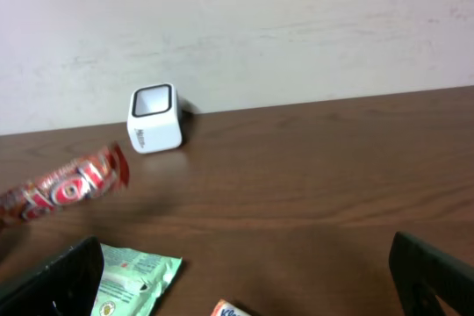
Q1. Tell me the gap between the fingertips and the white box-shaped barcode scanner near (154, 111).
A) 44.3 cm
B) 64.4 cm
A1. A

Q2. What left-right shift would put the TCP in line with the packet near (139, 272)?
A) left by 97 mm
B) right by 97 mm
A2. A

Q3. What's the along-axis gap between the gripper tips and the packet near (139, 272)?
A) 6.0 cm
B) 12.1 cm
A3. B

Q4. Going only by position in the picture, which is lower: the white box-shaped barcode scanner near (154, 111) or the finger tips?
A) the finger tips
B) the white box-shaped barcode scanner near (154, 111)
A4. A

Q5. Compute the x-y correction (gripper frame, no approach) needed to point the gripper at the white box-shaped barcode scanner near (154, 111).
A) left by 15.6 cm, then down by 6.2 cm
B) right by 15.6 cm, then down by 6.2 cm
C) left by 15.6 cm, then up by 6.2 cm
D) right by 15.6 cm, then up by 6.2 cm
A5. A

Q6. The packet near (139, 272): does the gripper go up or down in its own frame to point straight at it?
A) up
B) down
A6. B

